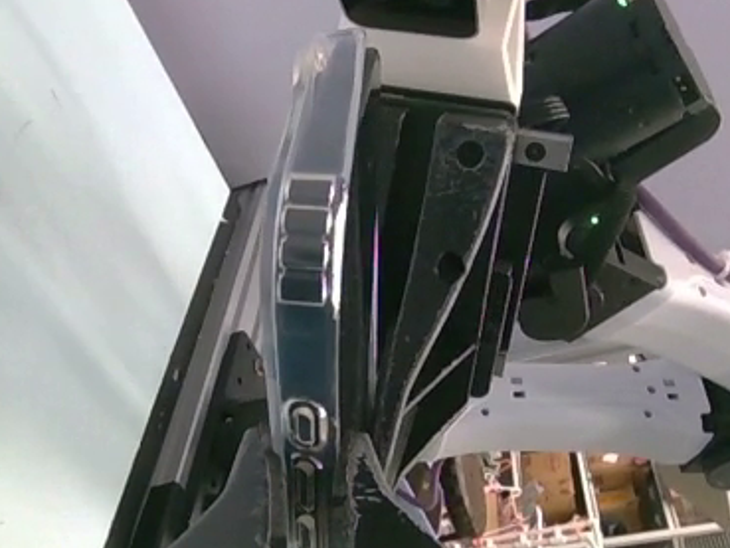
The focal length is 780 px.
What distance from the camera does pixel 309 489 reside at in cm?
10.6

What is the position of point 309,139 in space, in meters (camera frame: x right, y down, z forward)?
(-0.008, -0.019, 0.115)

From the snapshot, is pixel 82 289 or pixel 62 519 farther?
pixel 82 289

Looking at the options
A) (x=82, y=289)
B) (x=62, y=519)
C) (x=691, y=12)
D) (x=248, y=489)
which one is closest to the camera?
(x=248, y=489)

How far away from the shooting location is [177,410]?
20.10 inches

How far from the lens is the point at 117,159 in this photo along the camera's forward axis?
1.723 feet

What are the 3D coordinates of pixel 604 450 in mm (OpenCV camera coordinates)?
(154, 114, 497)

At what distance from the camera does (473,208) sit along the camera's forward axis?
0.226 metres

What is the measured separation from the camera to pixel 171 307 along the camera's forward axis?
1.774 ft

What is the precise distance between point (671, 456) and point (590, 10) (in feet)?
1.056

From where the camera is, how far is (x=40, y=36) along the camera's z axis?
477mm

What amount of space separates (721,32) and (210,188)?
0.427 metres

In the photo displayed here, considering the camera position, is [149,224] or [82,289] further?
[149,224]

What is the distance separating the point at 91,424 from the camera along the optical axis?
0.421 m

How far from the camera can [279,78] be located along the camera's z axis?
0.719 m

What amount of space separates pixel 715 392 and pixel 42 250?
16.23 inches

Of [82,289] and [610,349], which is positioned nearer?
[82,289]

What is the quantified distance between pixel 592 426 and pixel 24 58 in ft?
1.345

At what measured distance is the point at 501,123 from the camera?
8.94 inches

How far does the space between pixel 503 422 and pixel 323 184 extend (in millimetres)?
401

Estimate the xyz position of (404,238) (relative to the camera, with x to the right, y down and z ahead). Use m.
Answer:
(0.011, -0.010, 0.230)

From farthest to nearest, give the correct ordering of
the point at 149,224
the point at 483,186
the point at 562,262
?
the point at 149,224 → the point at 562,262 → the point at 483,186

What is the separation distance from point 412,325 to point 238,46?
53.6cm
